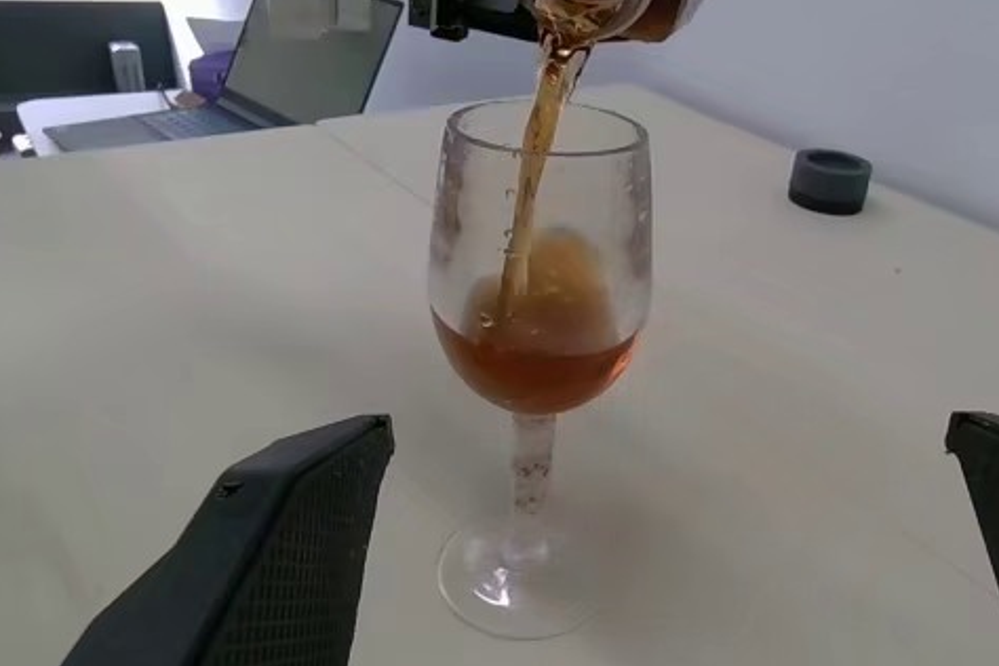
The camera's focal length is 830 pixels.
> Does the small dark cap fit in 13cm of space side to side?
Yes
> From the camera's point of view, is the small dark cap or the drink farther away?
small dark cap
